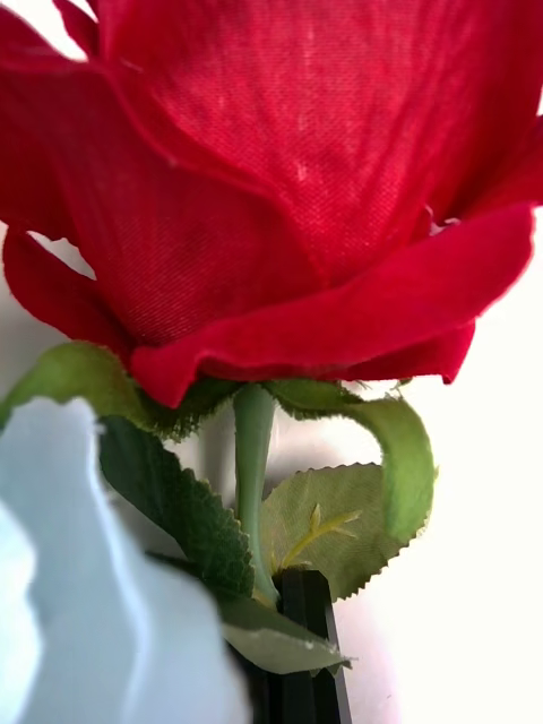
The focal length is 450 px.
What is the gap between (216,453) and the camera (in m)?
0.10

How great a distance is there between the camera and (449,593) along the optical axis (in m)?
0.11

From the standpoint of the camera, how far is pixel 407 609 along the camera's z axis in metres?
0.11

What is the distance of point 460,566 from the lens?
4.28 inches

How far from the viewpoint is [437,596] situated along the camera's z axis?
0.11 meters

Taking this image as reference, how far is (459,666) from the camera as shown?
0.11m

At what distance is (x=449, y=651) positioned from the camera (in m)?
0.11

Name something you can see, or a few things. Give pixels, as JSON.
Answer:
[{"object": "large red bloom", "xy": [283, 170]}]
